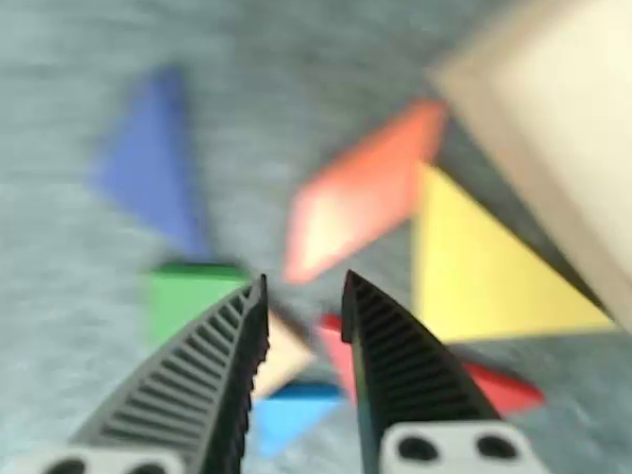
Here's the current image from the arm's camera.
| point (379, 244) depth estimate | 16.6 cm |
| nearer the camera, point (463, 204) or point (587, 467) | point (463, 204) |
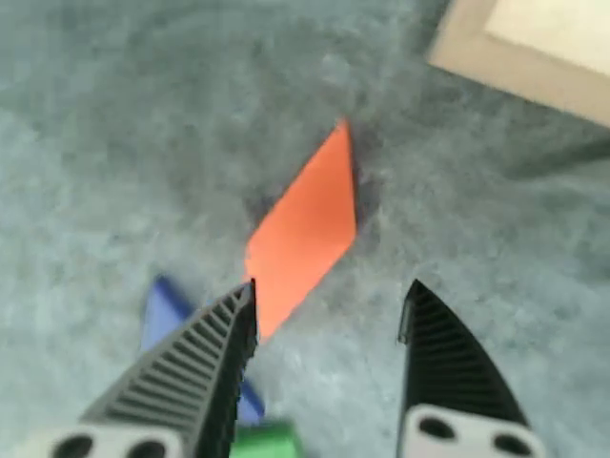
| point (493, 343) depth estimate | 14.9 cm |
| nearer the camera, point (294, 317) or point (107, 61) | point (107, 61) |
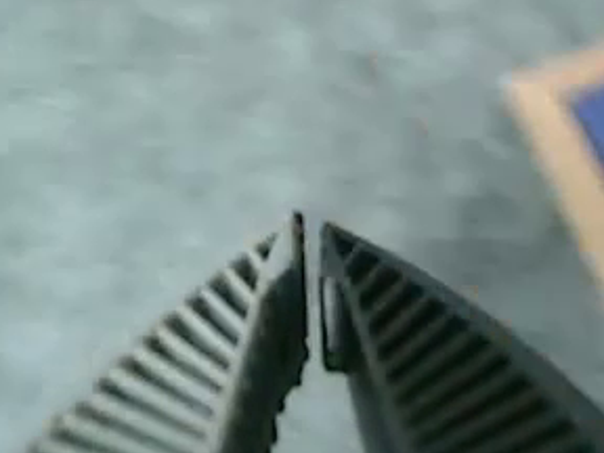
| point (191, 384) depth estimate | 9.7 cm |
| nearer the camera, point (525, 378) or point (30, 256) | point (525, 378) |
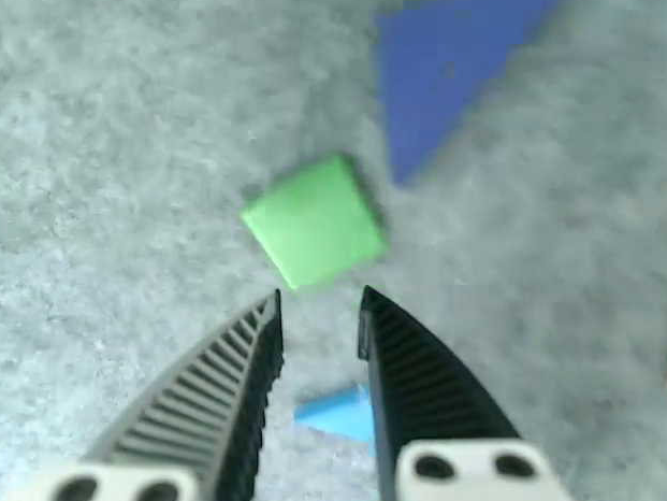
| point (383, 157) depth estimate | 14.3 cm |
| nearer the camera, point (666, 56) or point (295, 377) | point (666, 56) |
